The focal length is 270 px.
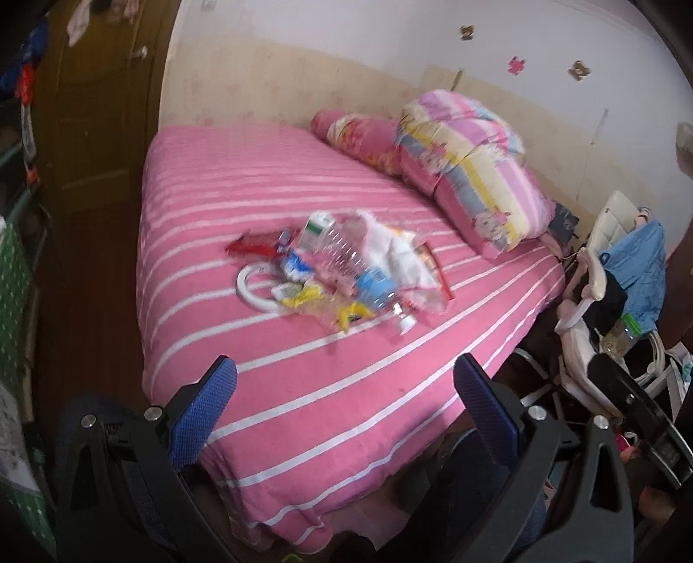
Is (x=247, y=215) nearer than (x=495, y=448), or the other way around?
(x=495, y=448)

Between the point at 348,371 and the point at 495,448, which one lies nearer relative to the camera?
the point at 495,448

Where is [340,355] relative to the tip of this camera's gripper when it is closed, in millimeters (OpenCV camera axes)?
(-5, 70, 241)

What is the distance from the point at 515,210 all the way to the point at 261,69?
1.663m

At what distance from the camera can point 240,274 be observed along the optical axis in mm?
407

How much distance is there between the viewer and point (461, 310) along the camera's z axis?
0.535m

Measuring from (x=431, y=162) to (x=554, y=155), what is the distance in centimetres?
140.2

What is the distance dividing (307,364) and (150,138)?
5.463 feet

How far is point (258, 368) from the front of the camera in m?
0.317

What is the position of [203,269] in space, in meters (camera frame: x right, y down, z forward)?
(-0.237, -0.023, 0.406)

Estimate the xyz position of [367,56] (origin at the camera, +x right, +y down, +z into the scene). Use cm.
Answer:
(18.7, -178.2, 153.2)

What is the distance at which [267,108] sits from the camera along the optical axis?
1.487 meters

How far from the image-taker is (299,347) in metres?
0.359

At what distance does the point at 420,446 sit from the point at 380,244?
36.2cm

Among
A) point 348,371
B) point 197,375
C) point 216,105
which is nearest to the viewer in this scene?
point 197,375

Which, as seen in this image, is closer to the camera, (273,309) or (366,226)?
(273,309)

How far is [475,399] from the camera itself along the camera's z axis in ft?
0.300

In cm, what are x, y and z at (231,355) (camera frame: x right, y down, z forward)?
(-14.7, 9.5, 31.7)

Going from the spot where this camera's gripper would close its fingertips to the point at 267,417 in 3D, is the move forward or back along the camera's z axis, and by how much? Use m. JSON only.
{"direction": "forward", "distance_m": 0.150}

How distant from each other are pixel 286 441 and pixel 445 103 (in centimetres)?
98.7

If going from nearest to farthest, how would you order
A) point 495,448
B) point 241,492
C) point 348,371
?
point 495,448, point 241,492, point 348,371

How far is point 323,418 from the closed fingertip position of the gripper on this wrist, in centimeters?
22.4

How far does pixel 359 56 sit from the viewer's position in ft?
4.946

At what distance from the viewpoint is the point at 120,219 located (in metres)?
1.113

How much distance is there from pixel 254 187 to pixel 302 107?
1389mm

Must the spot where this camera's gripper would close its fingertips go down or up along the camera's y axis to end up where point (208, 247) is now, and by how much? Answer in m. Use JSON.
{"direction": "up", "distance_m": 0.101}

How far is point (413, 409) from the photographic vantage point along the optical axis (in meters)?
0.370
